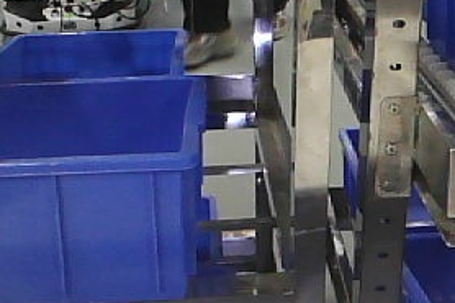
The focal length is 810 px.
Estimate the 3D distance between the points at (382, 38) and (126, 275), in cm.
37.7
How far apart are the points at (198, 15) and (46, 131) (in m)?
1.635
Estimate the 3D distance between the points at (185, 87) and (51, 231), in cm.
35.5
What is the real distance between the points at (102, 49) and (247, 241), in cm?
55.1
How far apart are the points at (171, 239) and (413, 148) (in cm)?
28.3
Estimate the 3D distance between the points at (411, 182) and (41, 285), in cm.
42.3
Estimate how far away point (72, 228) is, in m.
0.865
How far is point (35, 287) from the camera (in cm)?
87.7
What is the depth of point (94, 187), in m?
0.851
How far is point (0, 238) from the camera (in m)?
0.868
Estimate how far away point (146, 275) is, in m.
0.879
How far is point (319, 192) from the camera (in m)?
1.014
